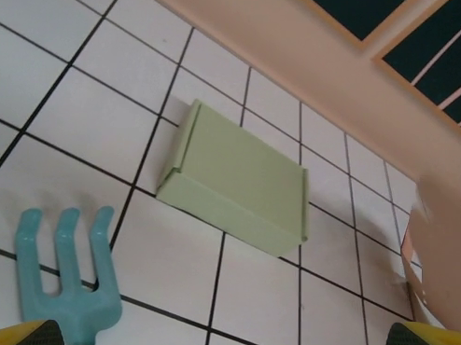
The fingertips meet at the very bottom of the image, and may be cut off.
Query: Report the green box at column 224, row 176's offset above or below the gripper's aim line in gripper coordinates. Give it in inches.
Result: 2.3 inches down
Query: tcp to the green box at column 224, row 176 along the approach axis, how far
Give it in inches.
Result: Around 9.9 inches
